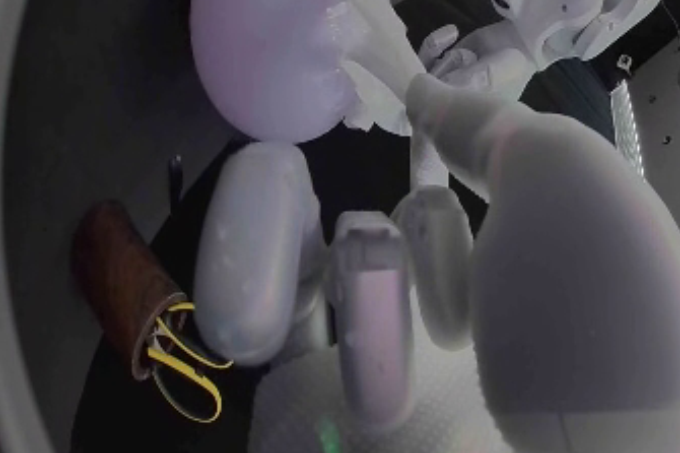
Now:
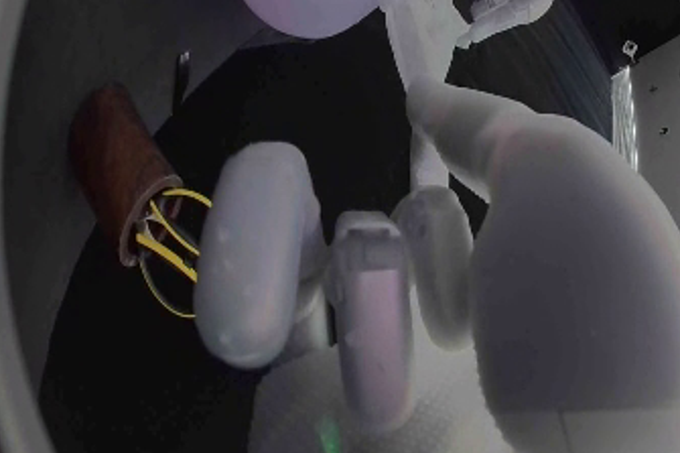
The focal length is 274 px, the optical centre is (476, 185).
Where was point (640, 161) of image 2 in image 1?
[646, 172]
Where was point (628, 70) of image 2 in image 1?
[625, 84]
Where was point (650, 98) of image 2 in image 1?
[650, 108]
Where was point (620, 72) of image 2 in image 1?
[617, 87]
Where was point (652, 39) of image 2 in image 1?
[646, 49]
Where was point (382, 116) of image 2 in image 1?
[384, 176]
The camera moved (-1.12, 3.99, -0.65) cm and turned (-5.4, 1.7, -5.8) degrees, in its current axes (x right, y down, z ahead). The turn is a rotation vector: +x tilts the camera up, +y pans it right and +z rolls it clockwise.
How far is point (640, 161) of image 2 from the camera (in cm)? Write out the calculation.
Same point in image 1: (646, 172)
Lens distortion: too large to triangulate
Estimated depth ≈ 189.9 cm
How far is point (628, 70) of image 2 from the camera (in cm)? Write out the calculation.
Same point in image 1: (625, 84)
Lens distortion: too large to triangulate
Estimated depth ≈ 255.9 cm
